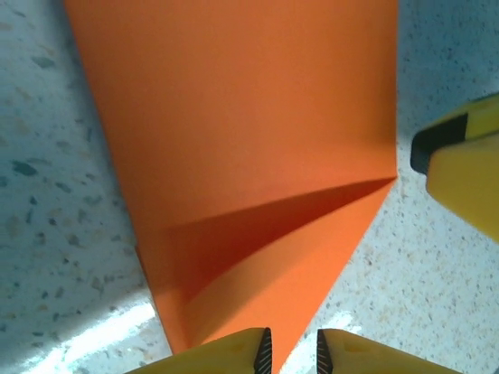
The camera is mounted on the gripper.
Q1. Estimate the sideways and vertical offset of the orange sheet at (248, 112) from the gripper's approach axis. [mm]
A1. Left 15 millimetres, up 52 millimetres.

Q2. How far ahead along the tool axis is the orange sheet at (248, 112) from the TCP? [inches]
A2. About 1.8 inches.

